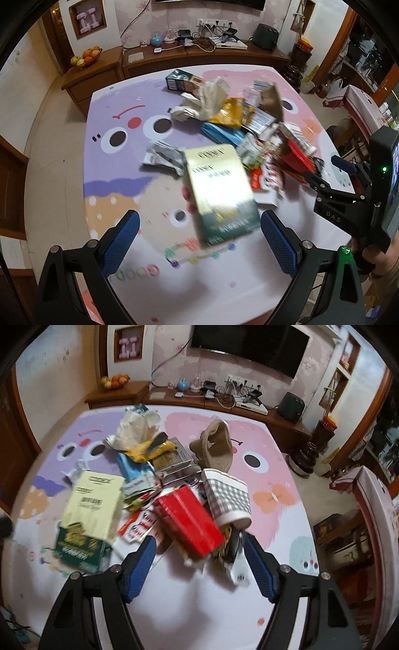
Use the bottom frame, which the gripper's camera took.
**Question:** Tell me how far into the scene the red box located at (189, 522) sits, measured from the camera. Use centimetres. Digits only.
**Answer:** 15.5

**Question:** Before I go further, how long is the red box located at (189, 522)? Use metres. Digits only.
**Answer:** 0.076

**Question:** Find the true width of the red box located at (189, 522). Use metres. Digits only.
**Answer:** 0.050

